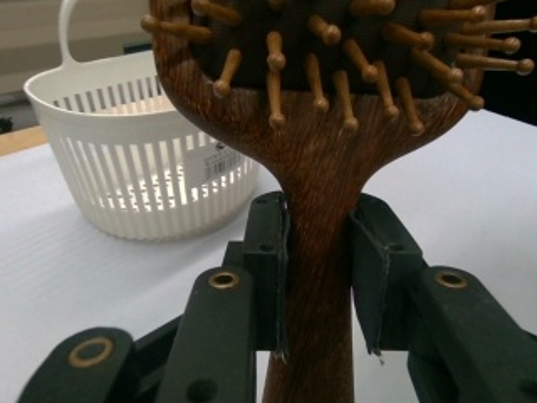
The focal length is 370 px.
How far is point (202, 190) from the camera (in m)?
0.249
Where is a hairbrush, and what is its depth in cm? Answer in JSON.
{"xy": [324, 83], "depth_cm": 8.1}
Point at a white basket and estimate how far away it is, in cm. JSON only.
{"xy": [161, 183], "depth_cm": 23.1}
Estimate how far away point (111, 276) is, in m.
0.237
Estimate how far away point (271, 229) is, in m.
0.083
